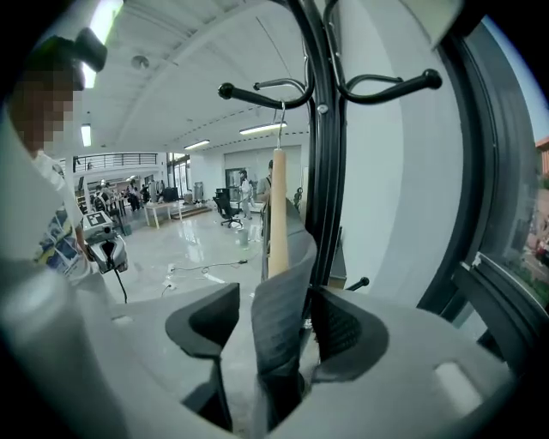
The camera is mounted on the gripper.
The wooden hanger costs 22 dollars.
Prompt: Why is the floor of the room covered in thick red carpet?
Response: The floor isn't covered in red carpet; it is a pale, shiny, hard surface.

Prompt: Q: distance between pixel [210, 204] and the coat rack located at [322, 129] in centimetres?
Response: 579 centimeters

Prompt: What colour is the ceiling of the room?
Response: The ceiling is white.

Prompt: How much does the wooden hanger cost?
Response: The wooden hanger costs 22 dollars.

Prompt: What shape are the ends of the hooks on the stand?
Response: The ends of the hooks are rounded, like small knobs.

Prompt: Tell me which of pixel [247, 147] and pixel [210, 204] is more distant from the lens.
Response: Pixel [210, 204]

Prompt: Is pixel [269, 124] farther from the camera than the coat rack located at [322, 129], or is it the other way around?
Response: Pixel [269, 124]

